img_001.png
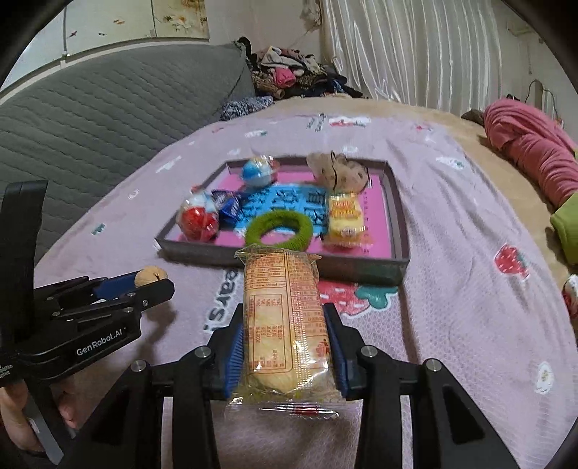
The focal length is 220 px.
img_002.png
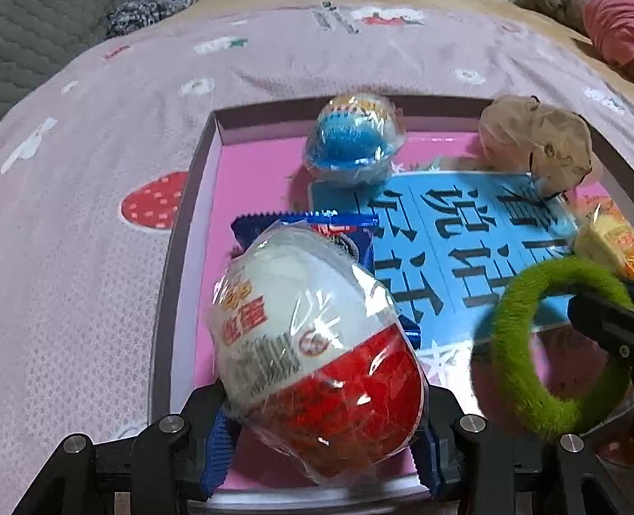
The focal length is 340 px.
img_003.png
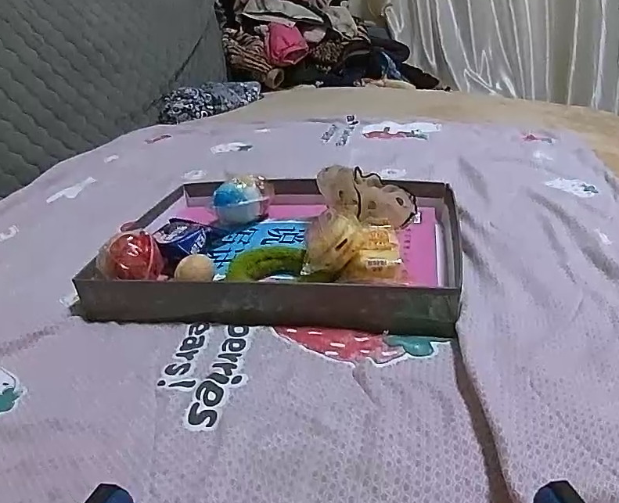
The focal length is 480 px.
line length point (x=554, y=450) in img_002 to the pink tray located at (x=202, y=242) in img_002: 17.1 cm
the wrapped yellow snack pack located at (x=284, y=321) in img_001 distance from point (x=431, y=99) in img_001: 276.6 cm
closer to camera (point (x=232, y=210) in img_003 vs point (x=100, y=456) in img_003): point (x=100, y=456) in img_003
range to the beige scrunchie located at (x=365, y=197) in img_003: 42.6 cm
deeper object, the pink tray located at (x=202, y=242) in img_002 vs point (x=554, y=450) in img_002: the pink tray located at (x=202, y=242) in img_002
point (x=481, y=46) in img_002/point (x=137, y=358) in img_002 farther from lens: point (x=481, y=46) in img_002
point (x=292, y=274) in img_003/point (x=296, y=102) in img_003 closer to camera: point (x=292, y=274) in img_003
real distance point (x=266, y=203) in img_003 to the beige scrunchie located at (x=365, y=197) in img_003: 12.0 cm
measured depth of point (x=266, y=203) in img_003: 50.0 cm
